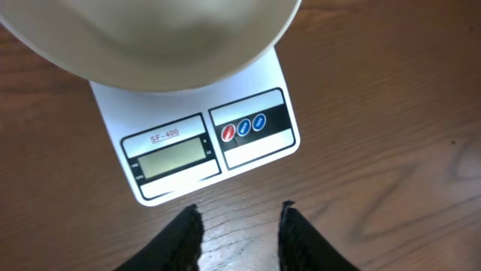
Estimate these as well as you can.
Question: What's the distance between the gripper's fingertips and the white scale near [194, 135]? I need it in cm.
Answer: 11.9

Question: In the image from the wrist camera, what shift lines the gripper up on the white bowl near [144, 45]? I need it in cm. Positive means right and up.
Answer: -7.1, +5.3

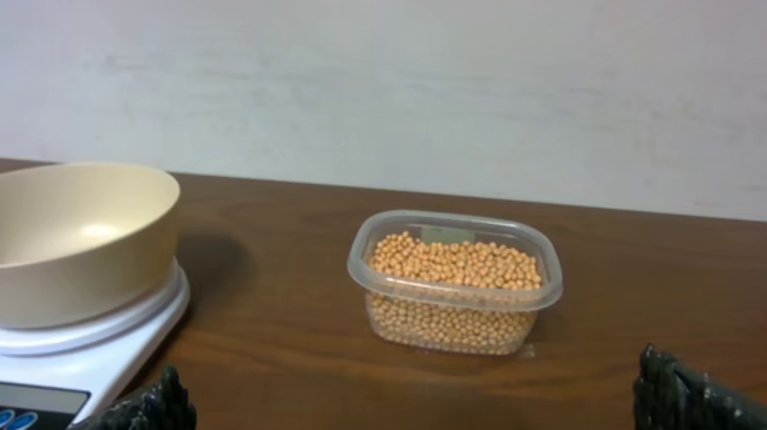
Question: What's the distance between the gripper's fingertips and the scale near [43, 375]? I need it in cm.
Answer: 29.8

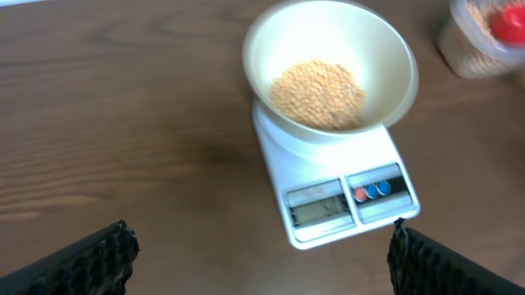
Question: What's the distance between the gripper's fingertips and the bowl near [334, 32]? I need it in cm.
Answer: 28.9

